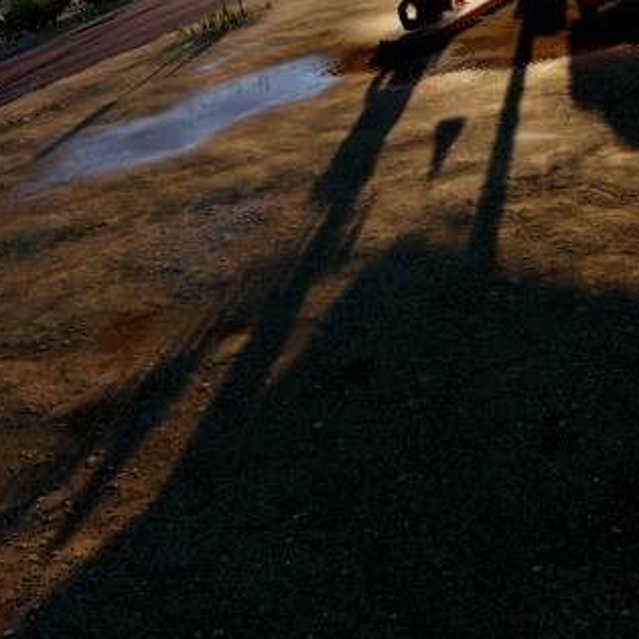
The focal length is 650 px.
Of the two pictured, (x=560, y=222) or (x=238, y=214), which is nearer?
(x=560, y=222)

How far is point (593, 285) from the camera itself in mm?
6872

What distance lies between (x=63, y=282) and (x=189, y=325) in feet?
9.28

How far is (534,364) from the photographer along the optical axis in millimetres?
5953

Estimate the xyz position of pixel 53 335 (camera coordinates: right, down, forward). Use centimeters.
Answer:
(-337, 29, 879)

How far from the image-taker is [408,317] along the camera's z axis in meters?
7.14

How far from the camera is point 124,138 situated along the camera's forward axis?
15766mm

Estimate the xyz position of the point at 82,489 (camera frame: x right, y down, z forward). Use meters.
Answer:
(-2.21, 1.63, 6.10)

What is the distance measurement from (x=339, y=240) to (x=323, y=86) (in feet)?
25.9

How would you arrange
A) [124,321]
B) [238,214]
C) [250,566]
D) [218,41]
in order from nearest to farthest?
[250,566] → [124,321] → [238,214] → [218,41]

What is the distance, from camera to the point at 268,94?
53.4 feet

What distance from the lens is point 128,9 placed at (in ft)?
109

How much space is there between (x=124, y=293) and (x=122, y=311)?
1.61 feet

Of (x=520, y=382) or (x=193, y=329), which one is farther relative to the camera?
(x=193, y=329)

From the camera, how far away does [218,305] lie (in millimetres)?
8487

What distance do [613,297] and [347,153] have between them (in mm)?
6228

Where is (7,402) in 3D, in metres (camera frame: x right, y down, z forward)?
(-3.51, 1.01, 7.67)

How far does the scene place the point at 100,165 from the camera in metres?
14.6

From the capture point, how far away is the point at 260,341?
7520mm

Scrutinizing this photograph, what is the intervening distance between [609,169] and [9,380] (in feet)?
26.6

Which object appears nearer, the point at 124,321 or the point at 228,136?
the point at 124,321

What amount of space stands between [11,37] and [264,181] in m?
26.3

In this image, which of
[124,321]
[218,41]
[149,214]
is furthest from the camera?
[218,41]
